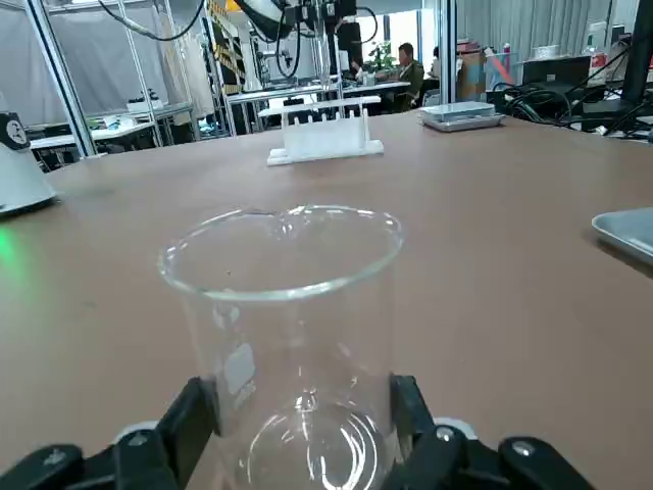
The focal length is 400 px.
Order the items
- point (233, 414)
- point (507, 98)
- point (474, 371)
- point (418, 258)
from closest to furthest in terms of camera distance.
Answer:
point (233, 414), point (474, 371), point (418, 258), point (507, 98)

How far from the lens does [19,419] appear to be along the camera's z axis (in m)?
0.206

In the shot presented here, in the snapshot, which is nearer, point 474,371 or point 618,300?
point 474,371

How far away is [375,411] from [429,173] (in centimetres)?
44.8

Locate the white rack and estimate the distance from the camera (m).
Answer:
(323, 138), 0.743 m

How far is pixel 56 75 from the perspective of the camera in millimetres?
1199

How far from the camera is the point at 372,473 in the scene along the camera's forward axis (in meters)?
0.151

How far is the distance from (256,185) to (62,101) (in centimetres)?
100.1

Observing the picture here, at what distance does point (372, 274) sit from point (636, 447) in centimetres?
12.0

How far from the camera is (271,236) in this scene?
171 mm

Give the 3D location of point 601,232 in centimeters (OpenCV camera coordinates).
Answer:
(20.7, -1.1, 29.6)

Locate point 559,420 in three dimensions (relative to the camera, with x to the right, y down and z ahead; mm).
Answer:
(98, 74, 166)

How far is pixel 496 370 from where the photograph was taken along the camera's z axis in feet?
0.646

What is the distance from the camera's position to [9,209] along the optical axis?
1.995 ft

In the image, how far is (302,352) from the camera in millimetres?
151

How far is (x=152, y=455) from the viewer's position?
94 mm

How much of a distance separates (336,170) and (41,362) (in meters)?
0.486

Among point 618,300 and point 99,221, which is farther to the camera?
point 99,221

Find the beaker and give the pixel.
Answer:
(283, 336)
